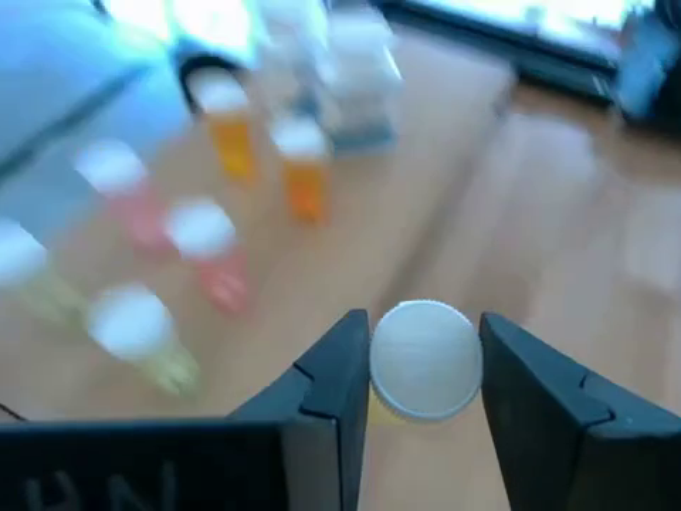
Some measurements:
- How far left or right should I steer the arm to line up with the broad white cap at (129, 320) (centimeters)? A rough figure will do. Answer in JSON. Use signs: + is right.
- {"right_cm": -11}
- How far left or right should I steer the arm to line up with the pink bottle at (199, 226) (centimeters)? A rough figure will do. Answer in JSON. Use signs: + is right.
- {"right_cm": -10}
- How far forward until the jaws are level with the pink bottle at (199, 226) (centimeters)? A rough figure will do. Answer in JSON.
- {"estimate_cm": 11}
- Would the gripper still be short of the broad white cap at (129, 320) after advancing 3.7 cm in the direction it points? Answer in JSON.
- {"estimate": true}
